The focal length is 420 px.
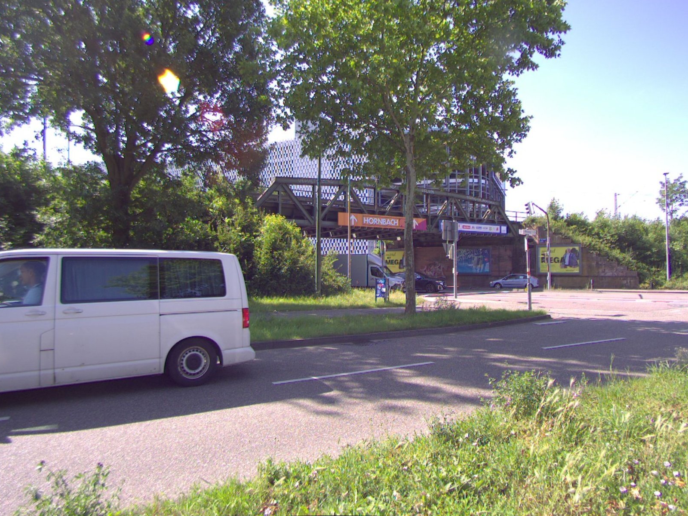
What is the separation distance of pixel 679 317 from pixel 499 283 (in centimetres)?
2499

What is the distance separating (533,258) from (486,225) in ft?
19.5

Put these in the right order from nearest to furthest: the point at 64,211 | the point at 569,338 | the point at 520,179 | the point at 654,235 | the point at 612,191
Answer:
the point at 569,338, the point at 520,179, the point at 64,211, the point at 654,235, the point at 612,191

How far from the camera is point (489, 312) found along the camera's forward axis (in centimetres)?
1376

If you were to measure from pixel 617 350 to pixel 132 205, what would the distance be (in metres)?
20.6

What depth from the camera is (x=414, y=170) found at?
1549 cm

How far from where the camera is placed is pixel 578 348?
8383 mm

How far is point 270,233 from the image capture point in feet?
71.2

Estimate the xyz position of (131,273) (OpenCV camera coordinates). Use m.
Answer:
(-2.86, 0.21, 5.66)

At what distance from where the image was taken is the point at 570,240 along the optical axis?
4197 centimetres

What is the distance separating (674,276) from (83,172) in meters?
46.9

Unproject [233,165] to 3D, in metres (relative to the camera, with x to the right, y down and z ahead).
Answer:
(-4.65, -3.74, 17.79)

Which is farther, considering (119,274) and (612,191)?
(612,191)

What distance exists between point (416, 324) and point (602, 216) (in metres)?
41.4

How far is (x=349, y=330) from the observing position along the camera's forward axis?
1031cm

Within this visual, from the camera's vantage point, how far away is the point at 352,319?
12.2 m

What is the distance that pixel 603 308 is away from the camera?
18.2 meters

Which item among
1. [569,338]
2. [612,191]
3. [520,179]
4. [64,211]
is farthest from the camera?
[612,191]

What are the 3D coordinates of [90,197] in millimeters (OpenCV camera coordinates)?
(-9672, -2233, 16001)

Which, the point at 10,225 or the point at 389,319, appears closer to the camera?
the point at 389,319

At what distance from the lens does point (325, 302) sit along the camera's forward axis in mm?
17845

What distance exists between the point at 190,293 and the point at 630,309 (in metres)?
18.4

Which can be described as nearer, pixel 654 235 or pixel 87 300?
pixel 87 300
